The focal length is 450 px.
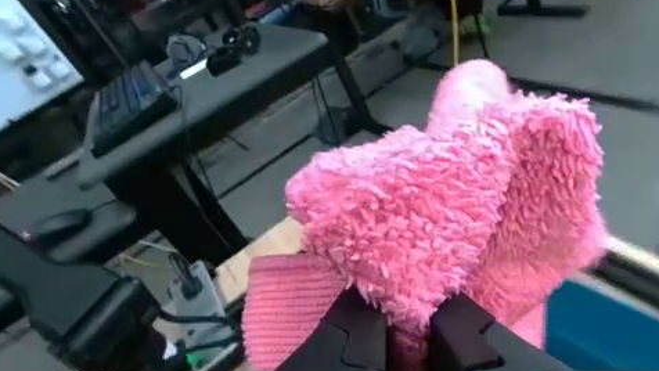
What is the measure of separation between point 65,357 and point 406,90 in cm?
259.3

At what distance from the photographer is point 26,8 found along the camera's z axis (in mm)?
2454

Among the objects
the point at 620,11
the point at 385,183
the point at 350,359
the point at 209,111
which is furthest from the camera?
the point at 620,11

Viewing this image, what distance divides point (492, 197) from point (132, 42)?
3.09 meters

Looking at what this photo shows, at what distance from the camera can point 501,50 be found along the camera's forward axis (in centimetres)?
270.9

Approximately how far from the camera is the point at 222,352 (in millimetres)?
456

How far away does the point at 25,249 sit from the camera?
1.304 feet

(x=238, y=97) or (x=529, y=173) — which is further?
(x=238, y=97)

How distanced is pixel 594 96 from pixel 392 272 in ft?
7.38

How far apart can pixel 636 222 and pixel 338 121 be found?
1.73 meters

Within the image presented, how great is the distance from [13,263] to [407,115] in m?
2.27

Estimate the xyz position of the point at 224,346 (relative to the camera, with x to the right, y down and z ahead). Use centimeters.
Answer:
(-10.7, 16.6, 46.1)

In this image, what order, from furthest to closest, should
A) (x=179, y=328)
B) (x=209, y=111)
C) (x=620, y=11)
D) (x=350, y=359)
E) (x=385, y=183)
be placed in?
(x=620, y=11), (x=209, y=111), (x=179, y=328), (x=385, y=183), (x=350, y=359)

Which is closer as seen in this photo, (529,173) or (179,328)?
(529,173)

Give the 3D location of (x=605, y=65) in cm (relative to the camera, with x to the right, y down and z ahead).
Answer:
(132.8, -57.6, 209.1)

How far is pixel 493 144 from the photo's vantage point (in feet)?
0.31

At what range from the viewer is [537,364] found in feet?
0.19

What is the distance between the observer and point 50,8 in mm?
2526

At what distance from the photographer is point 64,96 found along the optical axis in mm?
2688

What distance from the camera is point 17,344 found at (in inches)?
90.17

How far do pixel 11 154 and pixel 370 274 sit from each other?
10.138 ft

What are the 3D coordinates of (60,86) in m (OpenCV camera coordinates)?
(-1.510, -0.552, 2.653)

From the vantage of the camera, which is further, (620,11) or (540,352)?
(620,11)
